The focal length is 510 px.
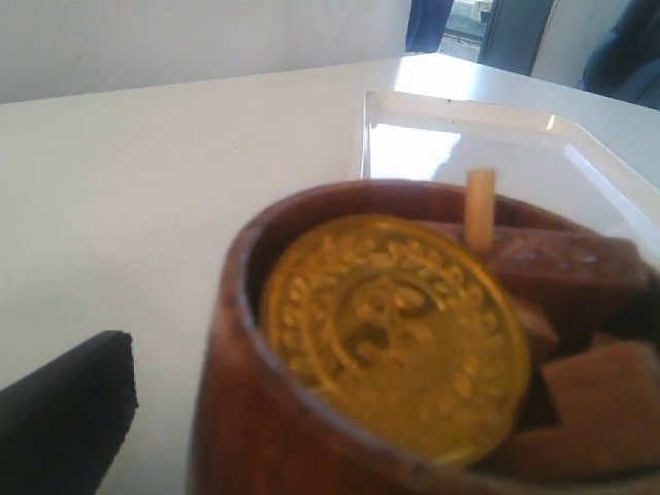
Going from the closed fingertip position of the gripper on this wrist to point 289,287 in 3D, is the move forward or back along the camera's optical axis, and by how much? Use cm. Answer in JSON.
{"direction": "back", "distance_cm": 4.7}

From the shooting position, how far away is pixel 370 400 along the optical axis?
0.06 m

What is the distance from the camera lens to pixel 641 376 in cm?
6.2

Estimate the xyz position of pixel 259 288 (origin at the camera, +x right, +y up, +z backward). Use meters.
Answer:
(-0.010, -0.009, -0.072)

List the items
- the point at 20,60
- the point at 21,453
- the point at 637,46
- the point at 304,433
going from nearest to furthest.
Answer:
the point at 304,433
the point at 21,453
the point at 20,60
the point at 637,46

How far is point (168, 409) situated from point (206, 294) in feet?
0.17

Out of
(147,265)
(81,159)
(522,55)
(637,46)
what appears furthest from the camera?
(522,55)

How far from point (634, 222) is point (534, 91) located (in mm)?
315

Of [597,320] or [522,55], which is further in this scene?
[522,55]

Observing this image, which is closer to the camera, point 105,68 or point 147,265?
point 147,265

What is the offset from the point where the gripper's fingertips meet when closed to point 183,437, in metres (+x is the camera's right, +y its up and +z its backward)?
(-0.038, -0.022, -0.010)

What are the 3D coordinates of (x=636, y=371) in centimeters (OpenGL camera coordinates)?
(3.8, -1.8, -6.3)

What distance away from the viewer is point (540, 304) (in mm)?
78

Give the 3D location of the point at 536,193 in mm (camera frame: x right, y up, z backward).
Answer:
(123, 19, -301)

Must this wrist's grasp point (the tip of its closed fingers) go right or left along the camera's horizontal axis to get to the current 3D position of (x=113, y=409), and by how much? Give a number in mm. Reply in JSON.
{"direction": "left", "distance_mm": 47}

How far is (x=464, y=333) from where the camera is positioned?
0.07 m

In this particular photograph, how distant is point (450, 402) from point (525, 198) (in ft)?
0.83

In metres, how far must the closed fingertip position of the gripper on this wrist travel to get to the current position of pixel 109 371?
0.05

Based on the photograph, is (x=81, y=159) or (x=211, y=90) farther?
(x=211, y=90)

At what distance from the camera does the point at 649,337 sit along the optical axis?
75 mm

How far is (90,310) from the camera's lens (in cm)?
16.8

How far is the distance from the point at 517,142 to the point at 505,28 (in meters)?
1.93

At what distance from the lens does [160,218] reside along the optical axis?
22.7 cm

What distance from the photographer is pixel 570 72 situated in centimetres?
198.4

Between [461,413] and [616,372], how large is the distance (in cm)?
2.0

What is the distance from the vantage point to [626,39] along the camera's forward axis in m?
1.03

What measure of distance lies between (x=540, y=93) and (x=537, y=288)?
0.53m
